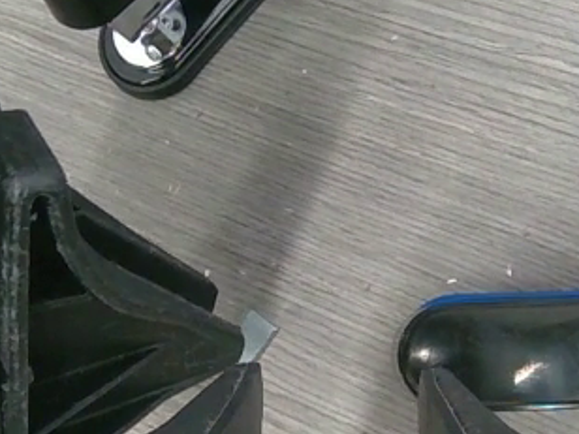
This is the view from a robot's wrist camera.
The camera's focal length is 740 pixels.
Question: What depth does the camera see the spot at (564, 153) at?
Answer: Roughly 23.1 centimeters.

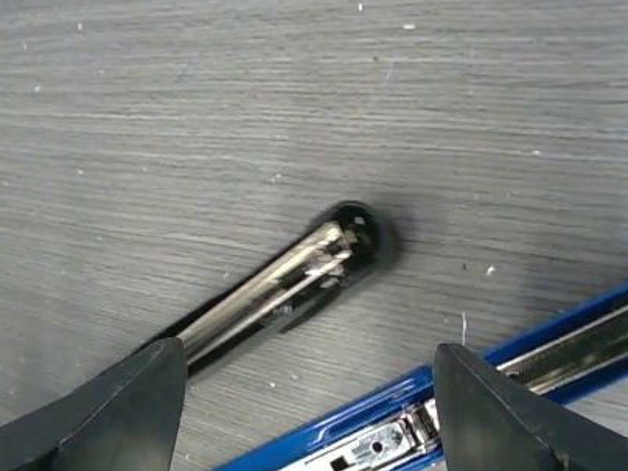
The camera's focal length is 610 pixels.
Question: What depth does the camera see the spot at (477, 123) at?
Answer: Roughly 21.1 centimeters.

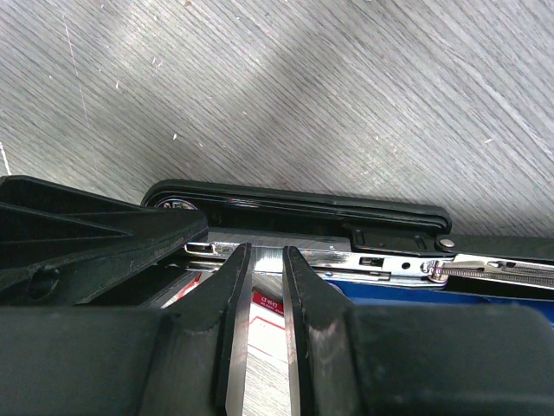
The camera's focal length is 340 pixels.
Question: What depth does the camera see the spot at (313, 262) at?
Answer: Roughly 15.5 centimeters.

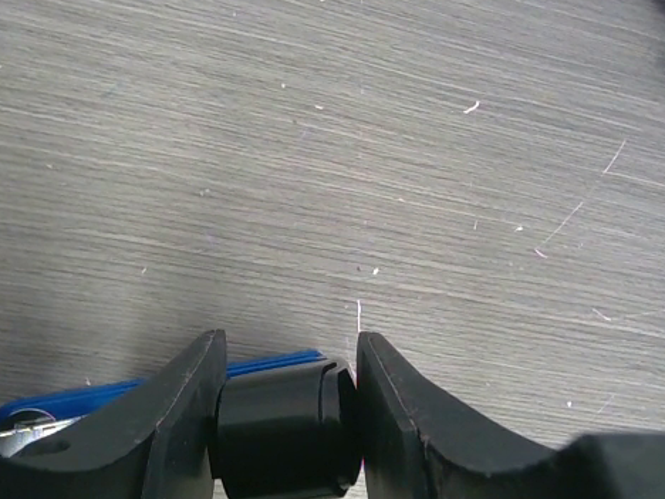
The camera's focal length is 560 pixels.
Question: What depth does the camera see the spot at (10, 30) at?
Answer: Roughly 26.5 centimeters.

